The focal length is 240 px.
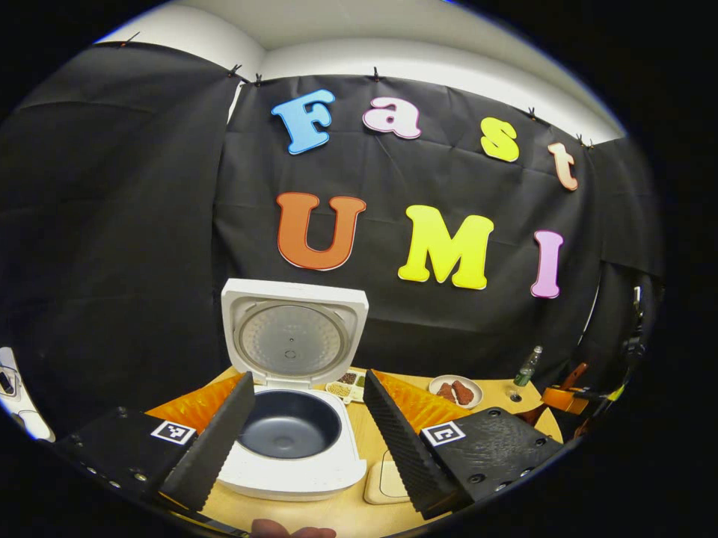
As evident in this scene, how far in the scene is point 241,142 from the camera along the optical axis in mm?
718

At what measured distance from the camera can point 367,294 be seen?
806 millimetres

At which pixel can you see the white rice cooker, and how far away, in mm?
(297, 441), 328 mm

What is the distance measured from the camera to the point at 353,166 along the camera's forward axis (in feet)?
2.514

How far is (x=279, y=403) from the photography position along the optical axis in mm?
374

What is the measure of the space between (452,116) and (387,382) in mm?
1003

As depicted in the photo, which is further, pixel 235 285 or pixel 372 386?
pixel 235 285

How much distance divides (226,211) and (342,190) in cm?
42.4

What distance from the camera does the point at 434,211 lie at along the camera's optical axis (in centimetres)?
77.8

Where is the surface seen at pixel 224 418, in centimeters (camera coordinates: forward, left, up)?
(7.5, 5.7, -7.8)

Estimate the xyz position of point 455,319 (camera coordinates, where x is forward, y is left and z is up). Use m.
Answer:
(0.803, -0.358, -0.203)

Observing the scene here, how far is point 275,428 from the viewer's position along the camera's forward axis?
349 mm

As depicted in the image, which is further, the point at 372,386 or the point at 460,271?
the point at 460,271

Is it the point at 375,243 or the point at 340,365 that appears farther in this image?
the point at 375,243

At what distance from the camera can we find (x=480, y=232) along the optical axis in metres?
0.773

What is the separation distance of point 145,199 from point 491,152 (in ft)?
3.997

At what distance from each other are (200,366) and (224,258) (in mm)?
512

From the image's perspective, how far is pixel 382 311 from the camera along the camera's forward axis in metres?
0.808
